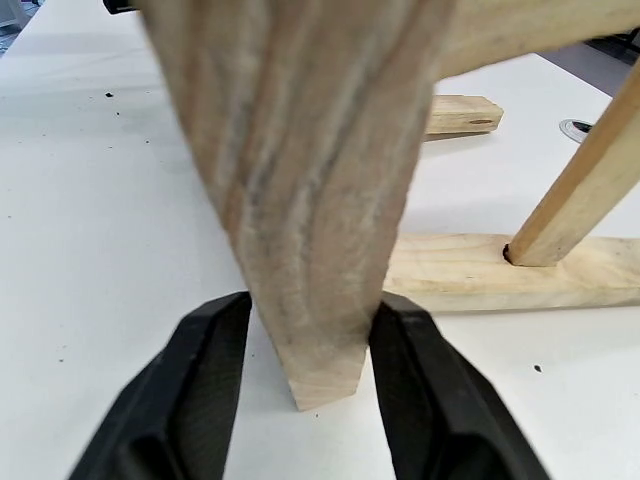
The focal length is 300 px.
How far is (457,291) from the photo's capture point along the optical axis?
14.4 centimetres

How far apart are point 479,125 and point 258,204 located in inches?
11.97

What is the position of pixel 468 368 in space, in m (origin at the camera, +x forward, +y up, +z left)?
(0.062, -0.021, -0.031)

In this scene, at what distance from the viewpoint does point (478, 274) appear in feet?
0.490

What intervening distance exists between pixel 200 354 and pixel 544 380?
160 mm

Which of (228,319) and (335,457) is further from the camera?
(335,457)

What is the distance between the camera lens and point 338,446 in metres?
0.117

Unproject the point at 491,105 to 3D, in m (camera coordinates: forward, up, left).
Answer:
(0.283, 0.148, -0.163)

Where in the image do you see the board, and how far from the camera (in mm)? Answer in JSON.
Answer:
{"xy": [301, 199], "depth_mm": 58}

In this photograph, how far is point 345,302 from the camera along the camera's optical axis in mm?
75

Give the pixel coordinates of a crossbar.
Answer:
[591, 181]

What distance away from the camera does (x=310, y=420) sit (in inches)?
4.75

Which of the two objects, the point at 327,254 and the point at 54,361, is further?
the point at 54,361

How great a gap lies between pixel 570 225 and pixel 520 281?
0.105ft

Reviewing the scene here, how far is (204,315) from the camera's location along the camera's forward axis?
0.237 ft

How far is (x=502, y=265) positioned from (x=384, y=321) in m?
0.110

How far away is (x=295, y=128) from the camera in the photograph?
5.0cm

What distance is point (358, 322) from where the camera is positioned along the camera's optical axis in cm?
8.2

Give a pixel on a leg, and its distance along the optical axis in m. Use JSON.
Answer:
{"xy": [479, 272], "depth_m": 0.150}

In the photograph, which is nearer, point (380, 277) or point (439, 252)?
point (380, 277)
